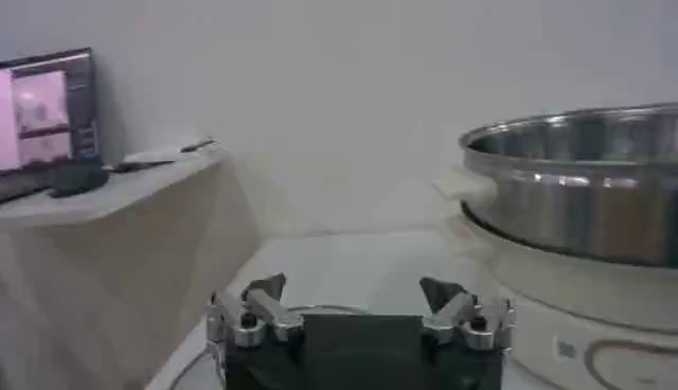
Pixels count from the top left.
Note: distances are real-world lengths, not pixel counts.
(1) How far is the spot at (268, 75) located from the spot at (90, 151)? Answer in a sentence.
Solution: I'd say 40.8 centimetres.
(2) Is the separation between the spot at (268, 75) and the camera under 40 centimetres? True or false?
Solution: False.
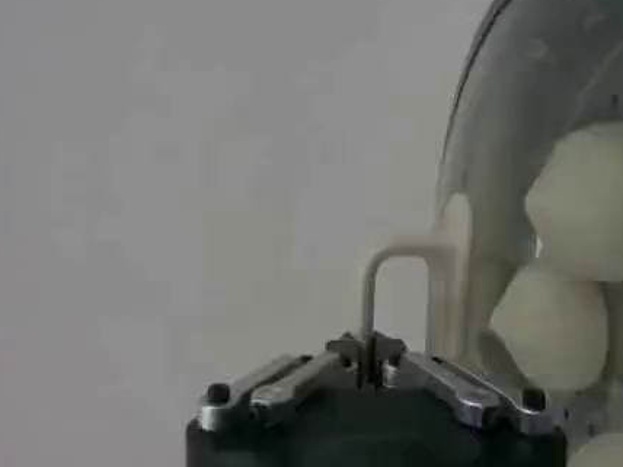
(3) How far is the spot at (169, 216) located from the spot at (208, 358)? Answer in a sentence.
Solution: I'd say 15.7 centimetres.
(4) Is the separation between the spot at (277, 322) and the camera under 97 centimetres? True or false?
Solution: True.
